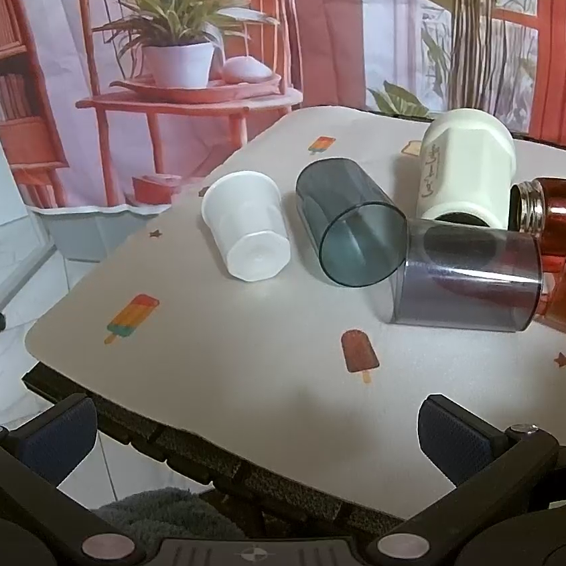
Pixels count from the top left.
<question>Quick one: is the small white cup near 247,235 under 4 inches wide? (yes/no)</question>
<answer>yes</answer>
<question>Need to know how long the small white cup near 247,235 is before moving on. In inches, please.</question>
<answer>approximately 3.3 inches</answer>
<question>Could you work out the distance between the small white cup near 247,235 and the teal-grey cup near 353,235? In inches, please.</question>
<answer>approximately 2.8 inches</answer>
